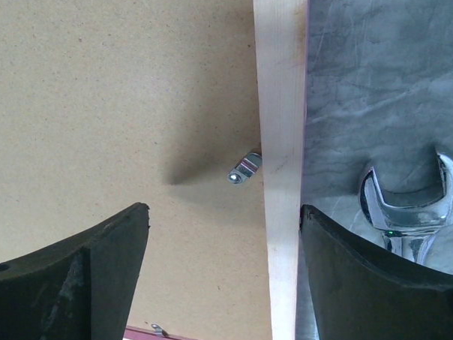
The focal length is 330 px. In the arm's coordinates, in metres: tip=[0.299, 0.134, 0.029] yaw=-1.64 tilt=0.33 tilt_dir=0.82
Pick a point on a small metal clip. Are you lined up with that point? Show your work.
Small metal clip: pixel (250, 163)
Where the gripper would land: (234, 182)
Error right in the image ≈ 0.009 m
Error up in the image ≈ 0.019 m
Image right, in the arm's axes = (cos(yaw), sin(yaw)) = (cos(-1.64), sin(-1.64)) = (-0.069, -0.998)
Image up, in the arm's axes = (-sin(yaw), cos(yaw)) = (0.998, -0.069)
Move = error right × image right + error up × image up = 0.009 × (-0.069, -0.998) + 0.019 × (0.998, -0.069) = (0.018, -0.010) m
Goal = tip + move = (0.299, 0.134) + (0.018, -0.010) = (0.317, 0.124) m
Length of the move = √(0.018² + (-0.010)²) = 0.021 m
Lined up (within 0.02 m)? 0.021 ≥ 0.02, so no
